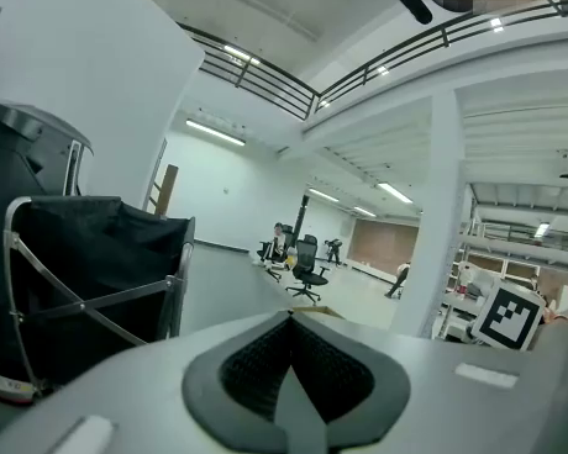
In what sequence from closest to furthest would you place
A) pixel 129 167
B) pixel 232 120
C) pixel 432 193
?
pixel 129 167 < pixel 432 193 < pixel 232 120

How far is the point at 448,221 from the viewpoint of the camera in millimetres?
973

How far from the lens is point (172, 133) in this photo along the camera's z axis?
10.579 ft

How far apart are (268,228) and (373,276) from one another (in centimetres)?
302.4

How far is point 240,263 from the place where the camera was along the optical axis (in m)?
3.32

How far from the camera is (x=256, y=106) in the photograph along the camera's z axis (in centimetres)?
277.4

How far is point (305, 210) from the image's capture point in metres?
4.78

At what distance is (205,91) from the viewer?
2.43 metres

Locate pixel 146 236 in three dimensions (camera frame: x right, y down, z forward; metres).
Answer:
(-0.814, 0.057, 0.974)

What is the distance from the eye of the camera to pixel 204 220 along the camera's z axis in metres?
3.75

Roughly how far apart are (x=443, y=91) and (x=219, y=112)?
301.4cm

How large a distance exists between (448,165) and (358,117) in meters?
1.34

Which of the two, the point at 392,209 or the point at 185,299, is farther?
the point at 392,209

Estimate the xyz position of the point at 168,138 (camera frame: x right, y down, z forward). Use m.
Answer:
(-2.314, -1.744, 3.204)

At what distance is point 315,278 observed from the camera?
3.15m

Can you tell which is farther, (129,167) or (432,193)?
(432,193)

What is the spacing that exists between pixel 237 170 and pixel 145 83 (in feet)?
10.10

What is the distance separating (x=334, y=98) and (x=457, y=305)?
3.70 m

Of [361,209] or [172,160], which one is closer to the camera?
[172,160]

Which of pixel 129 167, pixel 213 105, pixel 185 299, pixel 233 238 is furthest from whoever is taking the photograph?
pixel 233 238

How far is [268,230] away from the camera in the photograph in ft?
14.64

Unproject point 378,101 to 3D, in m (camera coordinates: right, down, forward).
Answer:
(1.044, -1.407, 1.702)

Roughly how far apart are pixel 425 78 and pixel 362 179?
283.9 cm
